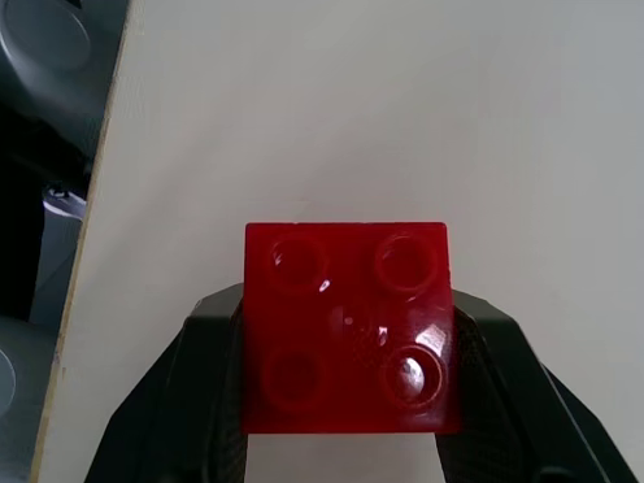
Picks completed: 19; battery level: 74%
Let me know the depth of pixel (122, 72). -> In camera coordinates, pixel (122, 72) has a depth of 17.0 cm.
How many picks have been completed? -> 19 picks
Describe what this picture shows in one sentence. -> A black gripper holds a shiny red studded block above a pale tabletop, with a dark, cluttered area visible past the table's left edge.
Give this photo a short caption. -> Red studded block in a gripper
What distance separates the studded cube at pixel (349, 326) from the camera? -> The distance between the lens and the studded cube at pixel (349, 326) is 7.7 cm.
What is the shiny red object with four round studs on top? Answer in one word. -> Block
